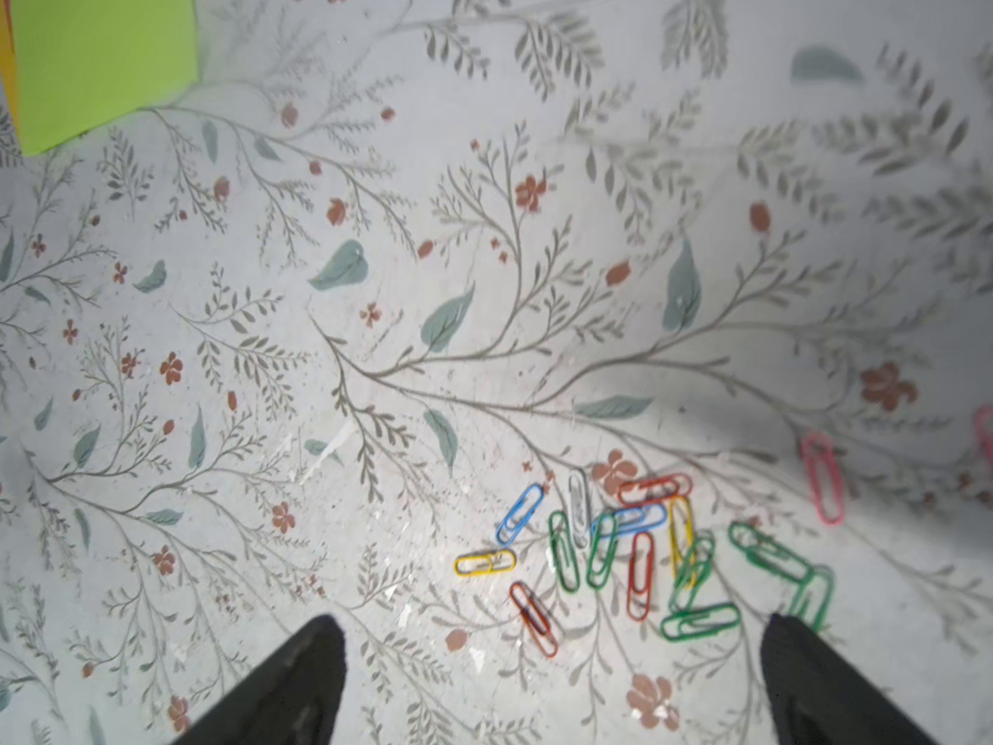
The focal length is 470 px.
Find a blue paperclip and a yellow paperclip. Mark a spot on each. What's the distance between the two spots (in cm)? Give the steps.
Blue paperclip: pixel (518, 519), depth: about 18.4 cm
Yellow paperclip: pixel (499, 561), depth: about 18.6 cm
Gap in the image plane: about 1.8 cm
Depth gap = 18.6 - 18.4 = 0.2 cm
Straight-line distance = sqrt(gap in the image plane^2 + depth gap^2) = sqrt(1.8^2 + 0.2^2) = 1.8 cm
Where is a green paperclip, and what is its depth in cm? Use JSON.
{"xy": [564, 557], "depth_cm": 17.6}
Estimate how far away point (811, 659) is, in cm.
8.0
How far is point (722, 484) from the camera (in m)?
0.16
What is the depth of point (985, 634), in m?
0.14
